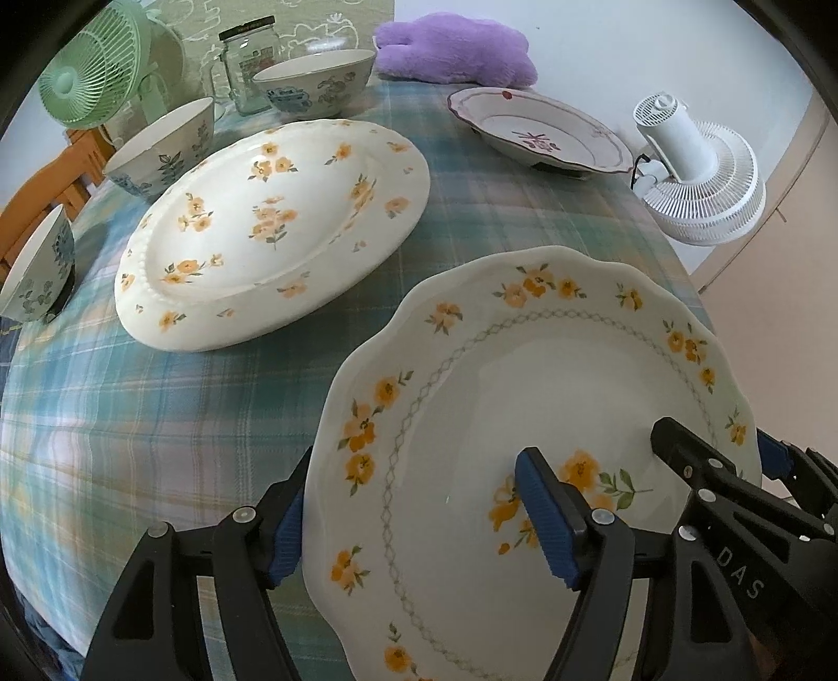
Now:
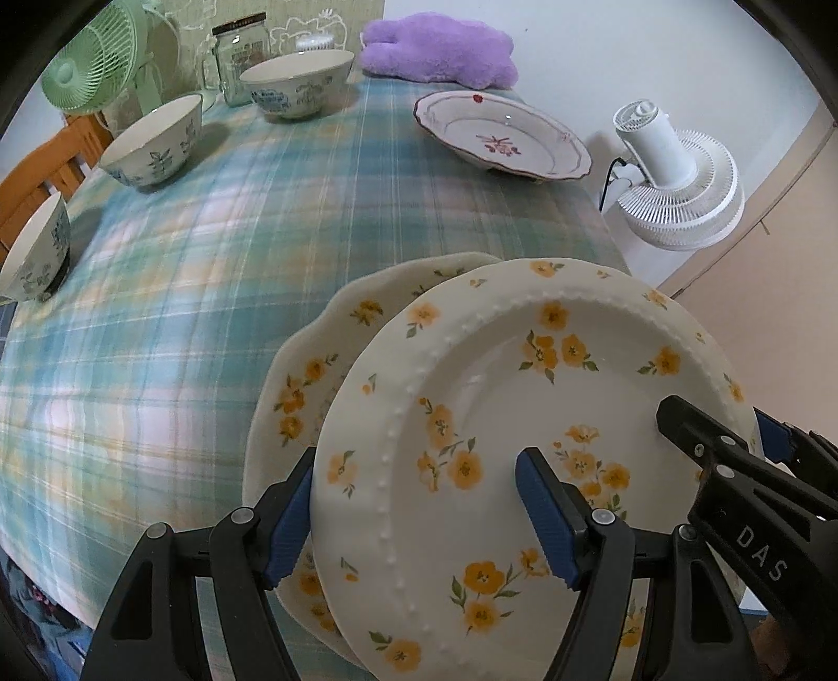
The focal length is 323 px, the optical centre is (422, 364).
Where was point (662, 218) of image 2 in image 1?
[689, 213]
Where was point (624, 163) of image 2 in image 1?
[647, 159]
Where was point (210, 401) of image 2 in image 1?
[242, 435]
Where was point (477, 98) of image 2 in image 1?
[506, 95]
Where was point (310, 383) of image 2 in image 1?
[380, 411]
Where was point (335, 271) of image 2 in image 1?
[387, 274]
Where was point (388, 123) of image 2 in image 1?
[417, 121]
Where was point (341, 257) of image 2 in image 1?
[392, 259]
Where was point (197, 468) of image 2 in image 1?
hidden
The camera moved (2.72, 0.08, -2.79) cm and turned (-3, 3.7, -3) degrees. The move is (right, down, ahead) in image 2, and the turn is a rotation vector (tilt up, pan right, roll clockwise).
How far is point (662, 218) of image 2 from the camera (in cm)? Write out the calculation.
Same point in image 1: (689, 213)
Lens distortion: too large to triangulate
Depth ≈ 38.6 cm
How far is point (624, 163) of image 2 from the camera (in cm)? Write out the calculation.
Same point in image 1: (647, 159)
Lens distortion: too large to triangulate
Depth ≈ 39.3 cm
